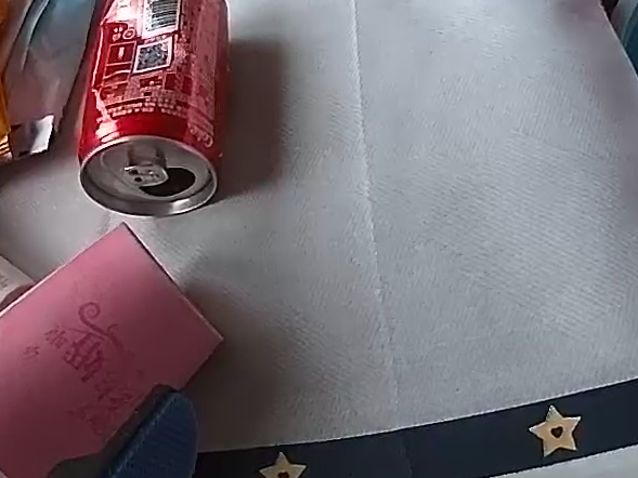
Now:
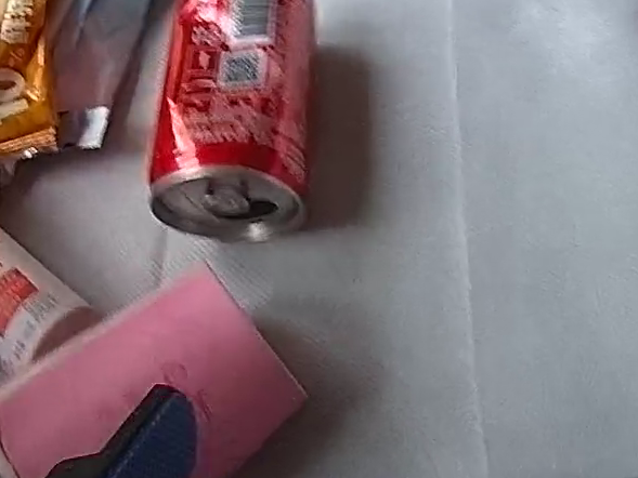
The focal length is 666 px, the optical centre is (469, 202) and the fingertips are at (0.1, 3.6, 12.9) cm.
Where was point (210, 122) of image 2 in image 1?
[124, 101]
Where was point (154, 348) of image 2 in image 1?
[73, 295]
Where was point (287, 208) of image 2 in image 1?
[204, 177]
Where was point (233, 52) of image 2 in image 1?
[146, 43]
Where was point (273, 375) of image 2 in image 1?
[189, 322]
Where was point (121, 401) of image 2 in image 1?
[47, 347]
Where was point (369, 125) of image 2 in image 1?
[279, 103]
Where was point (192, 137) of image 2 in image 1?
[109, 116]
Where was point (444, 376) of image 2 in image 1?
[354, 316]
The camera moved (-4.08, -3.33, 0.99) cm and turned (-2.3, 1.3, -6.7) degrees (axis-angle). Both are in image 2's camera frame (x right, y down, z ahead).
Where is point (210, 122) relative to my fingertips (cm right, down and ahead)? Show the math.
Same point in image 1: (124, 101)
Lens distortion: too large to triangulate
Depth ≈ 20.1 cm
Right of the camera ≈ -8.3 cm
Down from the camera ≈ -2.6 cm
From the fingertips = (right, down, depth) − fingertips = (-8.3, -2.6, 20.1) − (0.1, 3.6, 12.9) = (-8.4, -6.2, 7.2) cm
Between the fingers? no
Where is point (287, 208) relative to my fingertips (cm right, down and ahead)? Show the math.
Same point in image 1: (204, 177)
Lens distortion: too large to triangulate
Depth ≈ 22.4 cm
Right of the camera ≈ -6.3 cm
Down from the camera ≈ 0.2 cm
From the fingertips = (right, down, depth) − fingertips = (-6.3, 0.2, 22.4) − (0.1, 3.6, 12.9) = (-6.4, -3.4, 9.5) cm
Between the fingers? no
